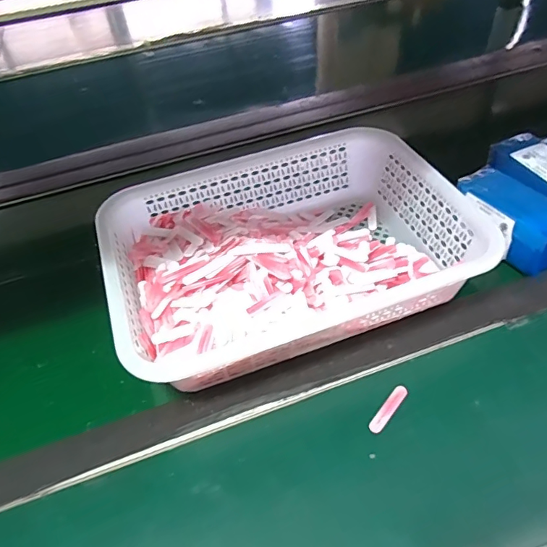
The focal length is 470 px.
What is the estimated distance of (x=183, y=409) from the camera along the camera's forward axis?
425 millimetres

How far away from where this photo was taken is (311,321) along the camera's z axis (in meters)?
0.432

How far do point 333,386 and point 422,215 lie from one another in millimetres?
226

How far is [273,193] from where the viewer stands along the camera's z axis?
59.2cm

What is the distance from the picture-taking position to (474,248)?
46.6 centimetres

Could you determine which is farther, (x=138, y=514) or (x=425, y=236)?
(x=425, y=236)

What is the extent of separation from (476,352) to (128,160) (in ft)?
1.978

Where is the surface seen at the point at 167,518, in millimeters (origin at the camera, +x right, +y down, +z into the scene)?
(-81, 187, 362)

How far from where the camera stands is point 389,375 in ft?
1.414

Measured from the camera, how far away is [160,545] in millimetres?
351

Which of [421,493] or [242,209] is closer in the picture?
[421,493]

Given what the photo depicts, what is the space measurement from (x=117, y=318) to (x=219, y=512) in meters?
0.178

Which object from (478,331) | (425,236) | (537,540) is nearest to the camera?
(537,540)

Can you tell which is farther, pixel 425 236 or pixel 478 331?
pixel 425 236

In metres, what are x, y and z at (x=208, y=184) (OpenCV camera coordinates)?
(-0.076, -0.105, 0.559)

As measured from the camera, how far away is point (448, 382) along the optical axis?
423 millimetres

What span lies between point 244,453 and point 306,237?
0.259m

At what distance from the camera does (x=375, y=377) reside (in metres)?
0.431

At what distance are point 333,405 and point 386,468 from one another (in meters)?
0.066

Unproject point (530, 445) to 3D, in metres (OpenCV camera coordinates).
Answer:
(0.207, 0.139, 0.382)

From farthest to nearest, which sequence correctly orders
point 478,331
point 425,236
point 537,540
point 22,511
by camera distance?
point 425,236 → point 478,331 → point 22,511 → point 537,540

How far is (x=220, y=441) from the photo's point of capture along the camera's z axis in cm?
40.2

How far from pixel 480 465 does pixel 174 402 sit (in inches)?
10.32
